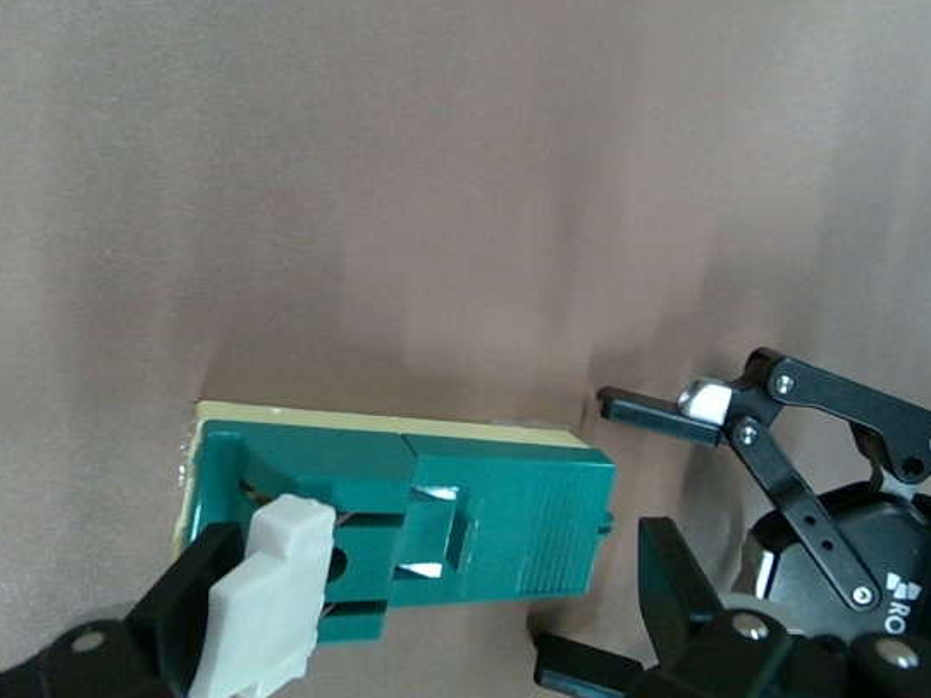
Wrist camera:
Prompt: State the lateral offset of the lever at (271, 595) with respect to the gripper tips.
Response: 31 millimeters left

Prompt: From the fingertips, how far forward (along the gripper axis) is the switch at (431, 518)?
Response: 10 millimeters

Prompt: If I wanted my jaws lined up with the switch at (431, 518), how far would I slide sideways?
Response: 4 millimeters left

